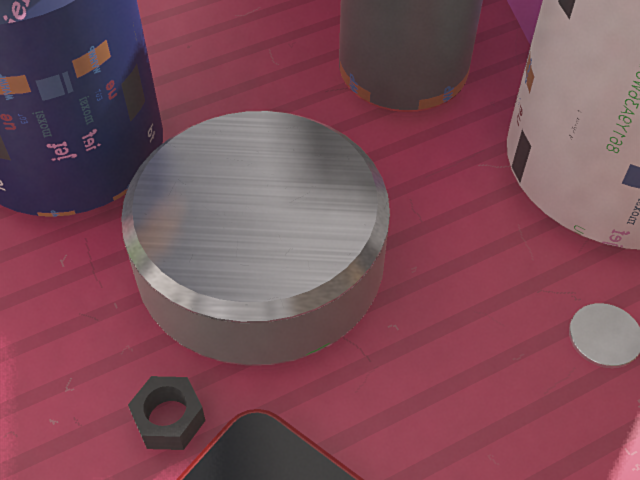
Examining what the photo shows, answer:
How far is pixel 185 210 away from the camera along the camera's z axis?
26.6 centimetres

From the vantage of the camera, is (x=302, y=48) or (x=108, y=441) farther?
(x=302, y=48)

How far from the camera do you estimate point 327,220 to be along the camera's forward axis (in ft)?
0.867

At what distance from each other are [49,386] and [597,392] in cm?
17.2

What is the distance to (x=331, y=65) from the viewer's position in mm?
357

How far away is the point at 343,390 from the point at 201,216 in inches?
2.77

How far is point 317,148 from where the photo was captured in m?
0.282

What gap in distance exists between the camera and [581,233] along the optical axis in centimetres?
29.7

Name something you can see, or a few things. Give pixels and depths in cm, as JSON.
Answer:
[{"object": "nut", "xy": [162, 394], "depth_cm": 26.2}]

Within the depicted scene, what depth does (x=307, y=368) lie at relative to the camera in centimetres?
27.3

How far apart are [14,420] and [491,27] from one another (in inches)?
9.81

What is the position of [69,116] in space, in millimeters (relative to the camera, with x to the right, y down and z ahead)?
(-78, -39, 267)

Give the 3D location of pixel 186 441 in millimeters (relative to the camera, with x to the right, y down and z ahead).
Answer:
(-40, 60, 255)

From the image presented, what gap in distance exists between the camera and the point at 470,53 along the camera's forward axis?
0.331m

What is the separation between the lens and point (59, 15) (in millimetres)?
240

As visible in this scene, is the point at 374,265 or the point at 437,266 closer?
the point at 374,265

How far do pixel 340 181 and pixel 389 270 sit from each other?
4.1 cm
